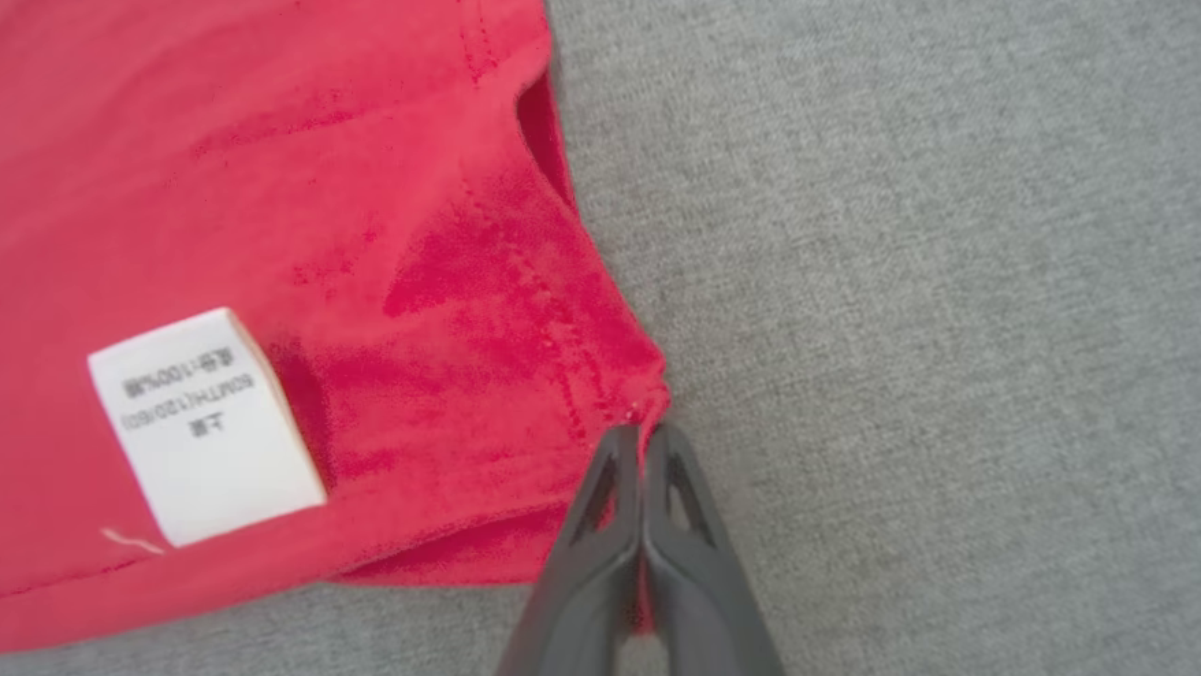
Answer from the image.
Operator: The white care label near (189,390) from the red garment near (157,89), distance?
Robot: 7 centimetres.
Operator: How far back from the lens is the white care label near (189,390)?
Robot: 10 centimetres.
